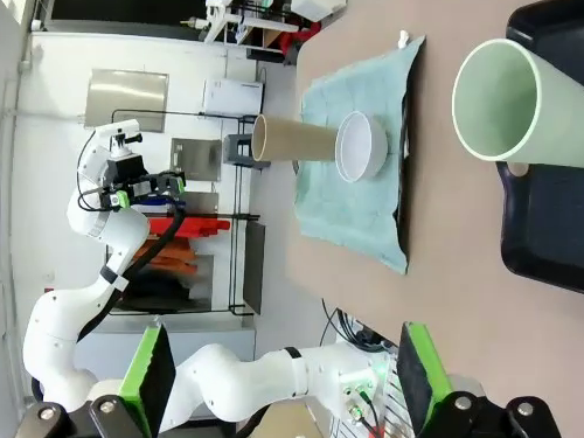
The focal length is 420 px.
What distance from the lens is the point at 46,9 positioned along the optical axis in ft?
11.27

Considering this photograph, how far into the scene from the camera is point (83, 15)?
11.811ft

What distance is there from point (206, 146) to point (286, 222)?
4.124 feet

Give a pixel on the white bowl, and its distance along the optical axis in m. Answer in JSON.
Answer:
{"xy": [361, 144], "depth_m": 0.682}

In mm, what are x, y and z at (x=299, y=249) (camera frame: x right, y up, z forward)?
(18, -72, 1007)

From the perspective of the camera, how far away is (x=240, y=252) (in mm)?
4287

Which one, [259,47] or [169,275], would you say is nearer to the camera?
[259,47]

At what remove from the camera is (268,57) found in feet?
11.75

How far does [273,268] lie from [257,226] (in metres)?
0.57

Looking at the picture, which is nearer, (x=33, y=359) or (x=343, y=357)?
(x=33, y=359)

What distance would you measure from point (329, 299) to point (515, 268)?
49.7 centimetres

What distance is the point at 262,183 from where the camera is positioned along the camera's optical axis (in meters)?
4.08

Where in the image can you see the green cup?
[536,104]

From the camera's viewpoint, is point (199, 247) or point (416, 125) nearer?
point (416, 125)

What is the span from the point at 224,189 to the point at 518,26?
3.91 metres

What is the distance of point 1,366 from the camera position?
9.589 ft

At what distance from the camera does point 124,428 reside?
0.285 ft

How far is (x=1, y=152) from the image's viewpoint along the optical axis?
312.6cm

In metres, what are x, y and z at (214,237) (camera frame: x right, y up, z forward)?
(-0.775, -0.187, 4.189)
